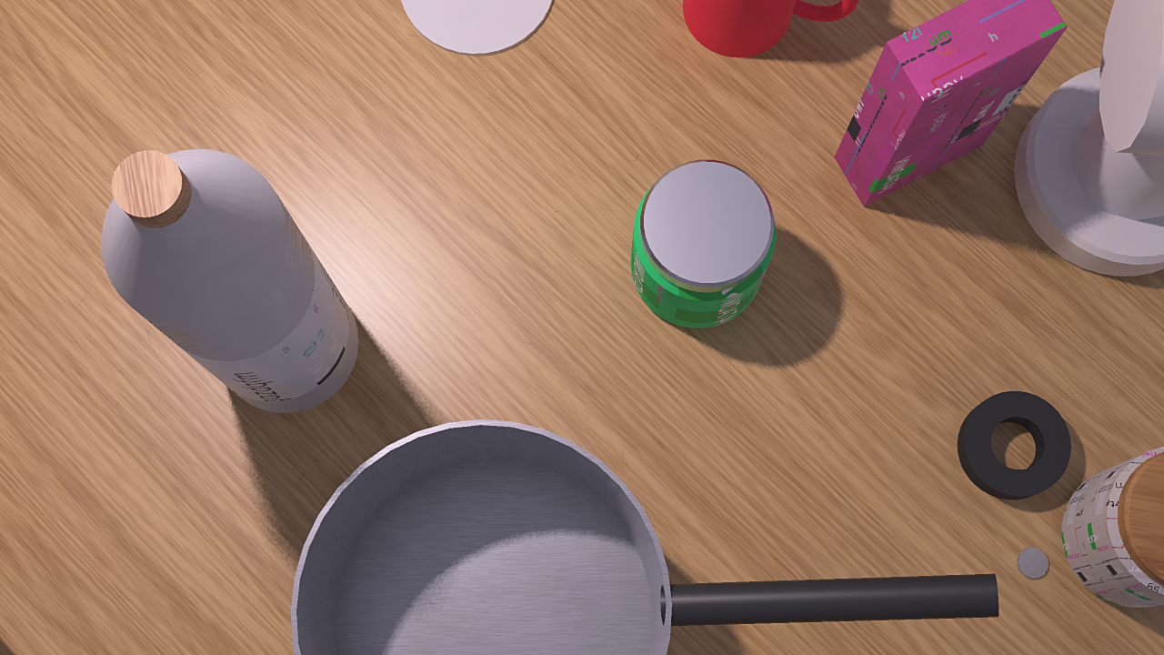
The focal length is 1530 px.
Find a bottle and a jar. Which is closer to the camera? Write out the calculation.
Bottle: pixel (227, 277), depth ≈ 70.3 cm
Jar: pixel (702, 243), depth ≈ 86.9 cm
Comparison: 70.3 < 86.9
Closer to the camera: bottle
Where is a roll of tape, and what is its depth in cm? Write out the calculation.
Location: (1041, 431)
Endpoints: (966, 475), (1061, 416)
Size in pixels = √((1061 − 966)² + (475 − 416)²) = 112 px
Actual size ≈ 6.8 cm
Depth = focal length × actual size / size in pixels = 1530 × 6.8 / 112 = 92.9 cm
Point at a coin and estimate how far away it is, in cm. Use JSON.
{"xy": [1032, 562], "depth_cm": 91.8}
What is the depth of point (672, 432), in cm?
94.0
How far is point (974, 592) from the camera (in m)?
0.775
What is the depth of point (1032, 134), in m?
0.948
